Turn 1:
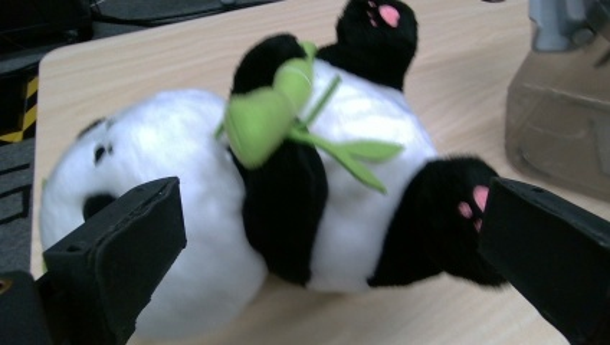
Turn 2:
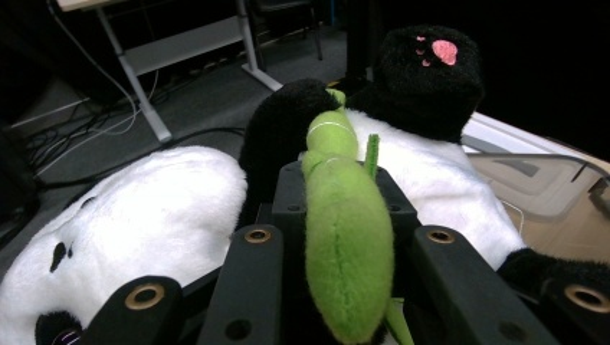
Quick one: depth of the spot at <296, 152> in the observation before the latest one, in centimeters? 12.1
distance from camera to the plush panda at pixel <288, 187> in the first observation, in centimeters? 12.4
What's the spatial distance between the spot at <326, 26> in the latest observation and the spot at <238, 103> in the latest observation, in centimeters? 120.3
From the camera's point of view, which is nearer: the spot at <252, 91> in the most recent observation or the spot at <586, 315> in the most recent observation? spot at <586, 315> in the most recent observation
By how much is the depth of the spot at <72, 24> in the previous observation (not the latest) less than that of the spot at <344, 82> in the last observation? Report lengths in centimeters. 51.6
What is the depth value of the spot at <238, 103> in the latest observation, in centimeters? 196.0
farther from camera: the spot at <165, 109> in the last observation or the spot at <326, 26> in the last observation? spot at <326, 26> in the last observation
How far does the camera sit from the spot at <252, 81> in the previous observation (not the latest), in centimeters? 17.1
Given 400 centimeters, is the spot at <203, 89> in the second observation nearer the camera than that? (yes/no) Yes
